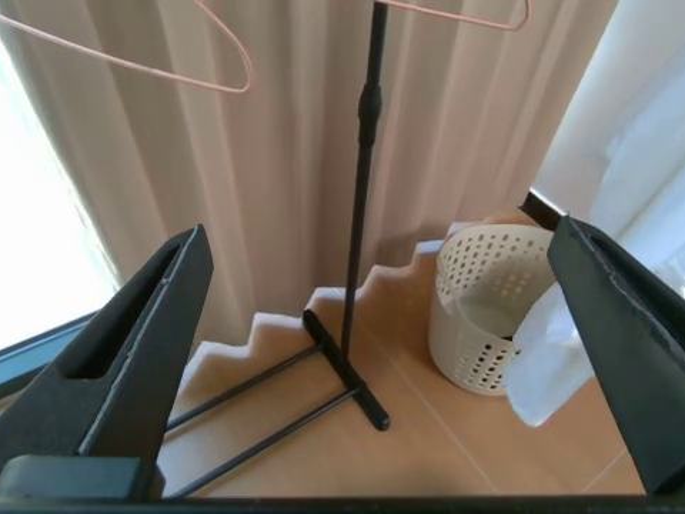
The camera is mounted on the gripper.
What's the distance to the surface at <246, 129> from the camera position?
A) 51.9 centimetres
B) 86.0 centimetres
B)
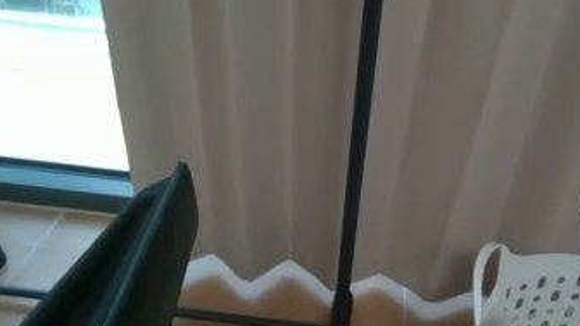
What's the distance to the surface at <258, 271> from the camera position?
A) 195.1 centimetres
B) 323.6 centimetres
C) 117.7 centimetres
C)
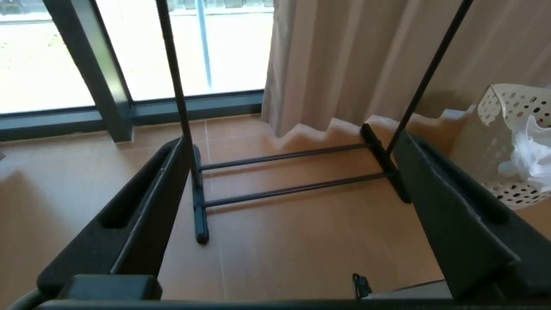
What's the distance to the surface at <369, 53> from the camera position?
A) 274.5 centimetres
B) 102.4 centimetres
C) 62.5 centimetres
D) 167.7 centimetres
B)
